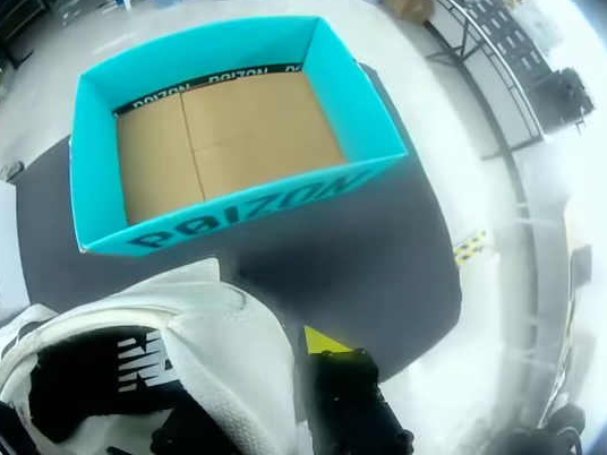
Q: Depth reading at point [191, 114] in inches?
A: 14.3 inches
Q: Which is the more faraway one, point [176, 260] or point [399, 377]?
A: Point [399, 377]
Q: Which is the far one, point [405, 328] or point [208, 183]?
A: Point [405, 328]
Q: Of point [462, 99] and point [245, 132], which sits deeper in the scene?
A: Point [462, 99]
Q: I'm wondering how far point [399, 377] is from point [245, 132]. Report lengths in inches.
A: 62.2 inches
